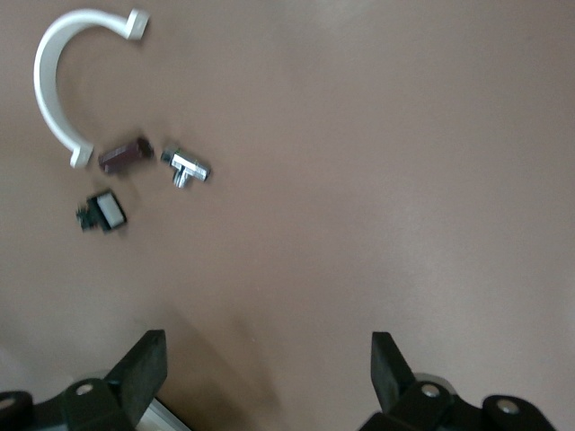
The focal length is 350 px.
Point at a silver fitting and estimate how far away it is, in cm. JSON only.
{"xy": [186, 165], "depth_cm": 41.2}
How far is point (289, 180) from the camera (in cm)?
41.9
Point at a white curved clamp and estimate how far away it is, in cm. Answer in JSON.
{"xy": [75, 21], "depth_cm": 38.5}
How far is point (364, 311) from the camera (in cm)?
46.1
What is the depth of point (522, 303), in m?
0.42
